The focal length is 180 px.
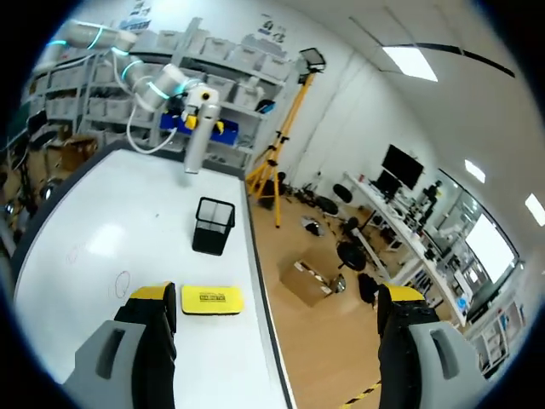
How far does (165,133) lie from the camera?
1627mm

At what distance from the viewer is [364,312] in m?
1.384

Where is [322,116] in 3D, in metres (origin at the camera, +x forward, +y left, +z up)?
(2.355, -0.669, 1.367)

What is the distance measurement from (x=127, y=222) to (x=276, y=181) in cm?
160.5

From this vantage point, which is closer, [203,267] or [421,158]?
[203,267]

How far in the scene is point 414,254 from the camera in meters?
1.237

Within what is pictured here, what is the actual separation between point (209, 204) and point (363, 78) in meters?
3.082

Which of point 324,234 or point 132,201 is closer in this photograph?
point 132,201

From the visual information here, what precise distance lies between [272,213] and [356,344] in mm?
1664

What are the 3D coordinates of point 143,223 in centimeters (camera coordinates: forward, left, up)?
(33.8, 31.6, -3.6)

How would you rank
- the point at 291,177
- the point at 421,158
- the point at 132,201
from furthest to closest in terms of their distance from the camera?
the point at 421,158 → the point at 291,177 → the point at 132,201

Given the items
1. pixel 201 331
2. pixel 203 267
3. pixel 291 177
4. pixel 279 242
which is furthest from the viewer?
pixel 291 177

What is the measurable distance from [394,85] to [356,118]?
3.951ft

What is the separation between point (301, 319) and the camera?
3.716 feet

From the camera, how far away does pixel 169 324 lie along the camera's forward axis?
6.4cm

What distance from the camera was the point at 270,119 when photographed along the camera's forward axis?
2185 millimetres

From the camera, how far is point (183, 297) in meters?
0.242

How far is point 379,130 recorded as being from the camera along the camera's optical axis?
2.672 metres

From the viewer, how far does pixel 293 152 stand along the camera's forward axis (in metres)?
2.597

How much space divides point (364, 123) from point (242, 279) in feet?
10.263

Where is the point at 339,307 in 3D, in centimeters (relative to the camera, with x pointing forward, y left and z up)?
(134.9, -55.0, -87.0)

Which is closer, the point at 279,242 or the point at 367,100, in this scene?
the point at 279,242

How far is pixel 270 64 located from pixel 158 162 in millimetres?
1508
